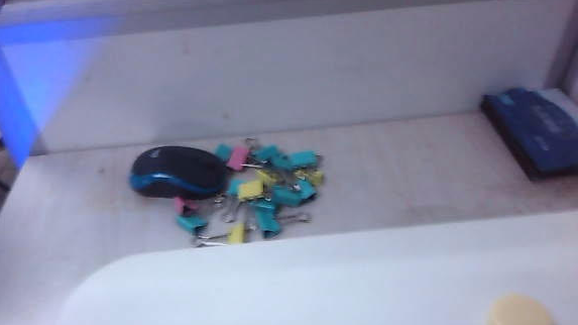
What's the z-distance of the yellow clip at (251, 190) from the camera in centimeters?
43.5 cm.
Depth to the mouse, please. [centimeters]
44.2 cm.
how long the mouse is in centimeters?
9.4 cm.
Camera distance of the teal clip at (191, 223) in centimeters?
42.5 cm.
